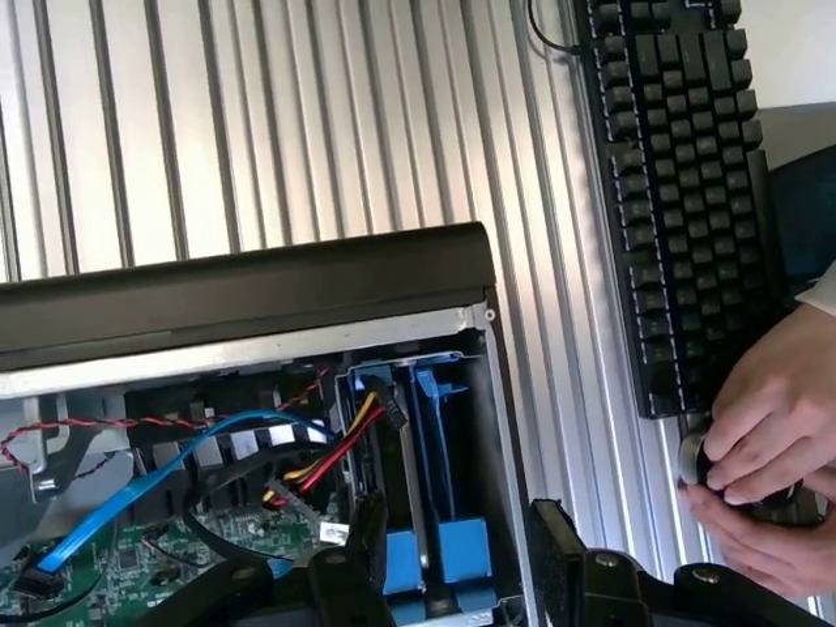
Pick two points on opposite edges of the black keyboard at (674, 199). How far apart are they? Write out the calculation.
Actual size ≈ 12.0 cm
Edge pixels: (608, 210), (768, 185)
Size in the image = sqrt((768 - 608)^2 + (210 - 185)^2) = 162 px
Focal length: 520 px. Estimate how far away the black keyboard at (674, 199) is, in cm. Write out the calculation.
Depth = focal length * actual size / size in the image = 520 * 12.0 / 162 = 38.5 cm
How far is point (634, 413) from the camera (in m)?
0.401
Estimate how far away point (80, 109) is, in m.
0.381
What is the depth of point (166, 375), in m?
0.210
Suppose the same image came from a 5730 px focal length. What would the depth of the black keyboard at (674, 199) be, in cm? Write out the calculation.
Depth = focal length * actual size / size in the image = 5730 * 12.0 / 162 = 424.4 cm
